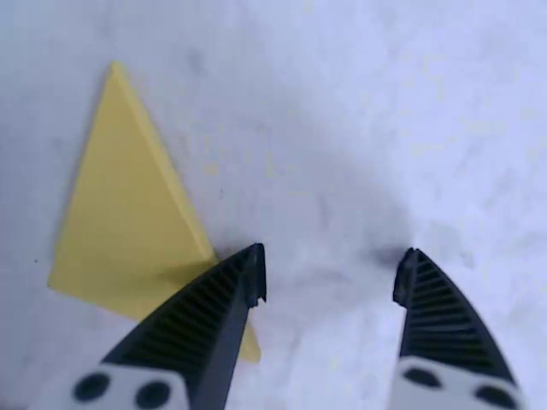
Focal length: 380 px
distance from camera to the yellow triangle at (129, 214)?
Depth: 12.0 cm.
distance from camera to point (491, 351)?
Depth: 8.3 cm.
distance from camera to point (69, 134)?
Depth: 11.4 cm.
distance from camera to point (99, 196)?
Depth: 11.8 cm.
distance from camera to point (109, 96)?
Depth: 11.0 cm.
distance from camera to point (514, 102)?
Depth: 11.8 cm.
